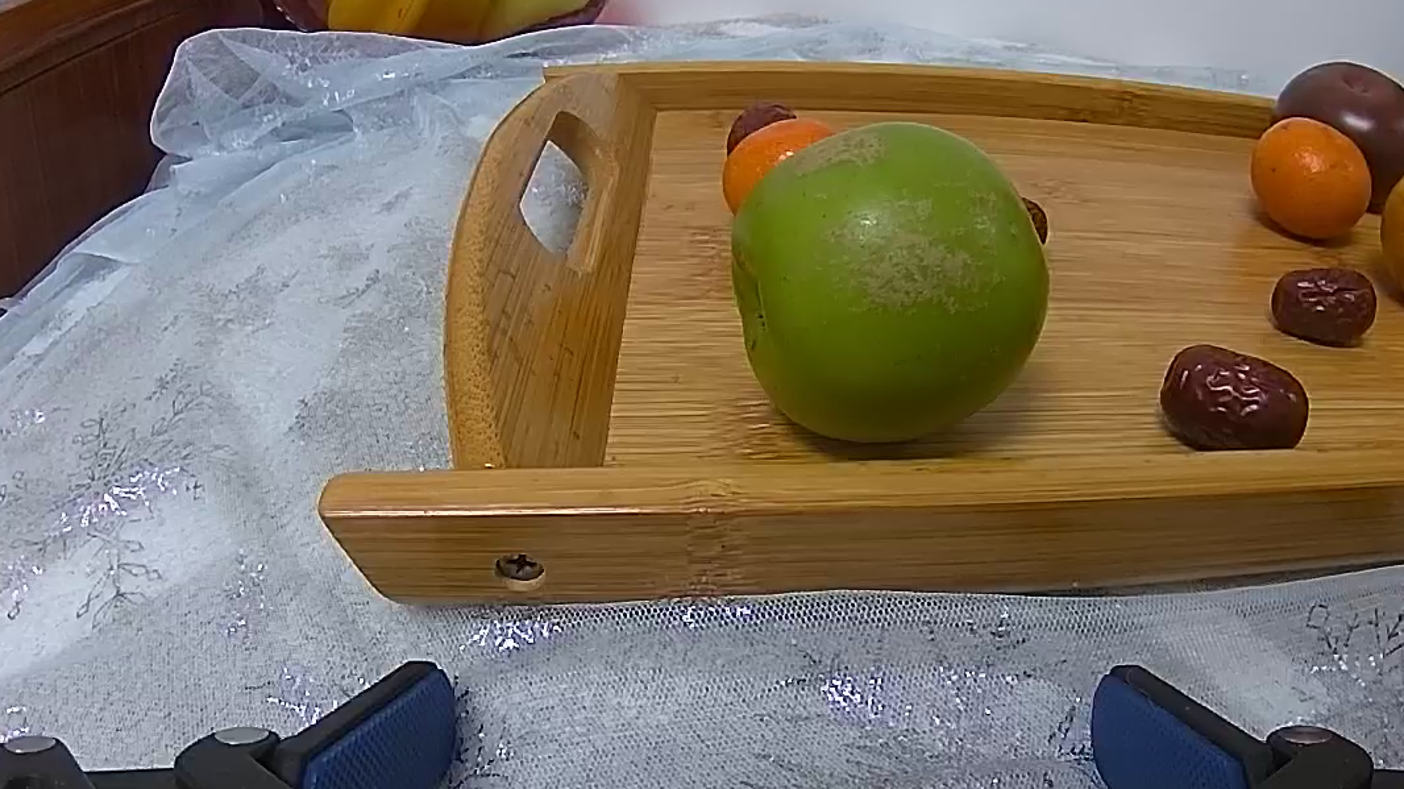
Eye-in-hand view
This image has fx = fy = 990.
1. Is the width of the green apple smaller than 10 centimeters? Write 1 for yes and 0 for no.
1
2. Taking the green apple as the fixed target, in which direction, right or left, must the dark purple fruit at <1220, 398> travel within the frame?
left
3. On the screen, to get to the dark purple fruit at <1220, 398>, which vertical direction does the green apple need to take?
down
